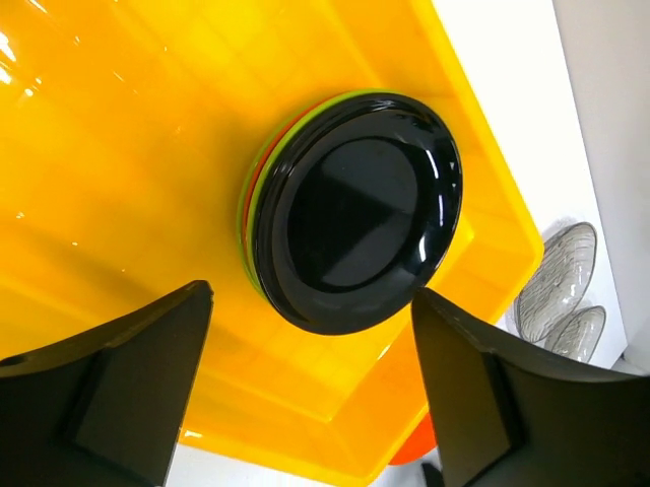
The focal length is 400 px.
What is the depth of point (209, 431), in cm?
21.4
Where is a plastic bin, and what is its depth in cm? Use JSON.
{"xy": [140, 106], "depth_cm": 18.9}
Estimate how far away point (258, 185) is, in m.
0.195
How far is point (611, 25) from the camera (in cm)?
30.3
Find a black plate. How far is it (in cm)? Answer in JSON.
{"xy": [360, 203], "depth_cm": 22.7}
